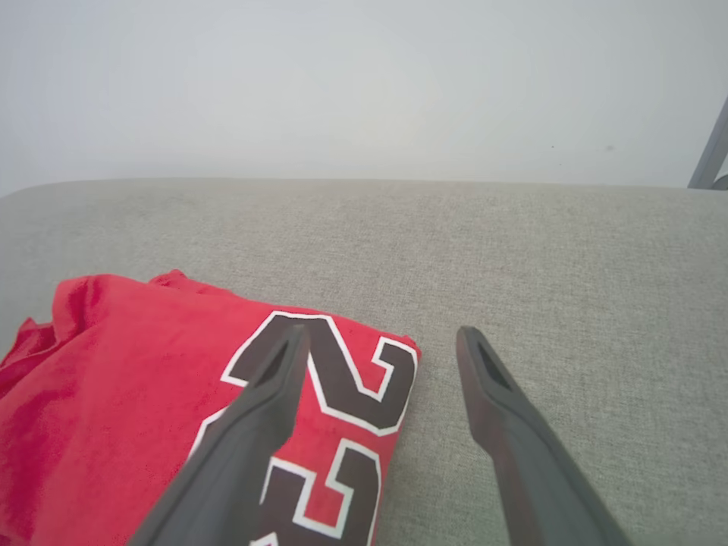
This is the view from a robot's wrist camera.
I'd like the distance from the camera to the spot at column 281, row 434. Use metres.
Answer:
0.083 m
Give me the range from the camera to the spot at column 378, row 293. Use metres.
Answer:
0.245 m
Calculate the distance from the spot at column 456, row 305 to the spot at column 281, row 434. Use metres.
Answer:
0.164 m
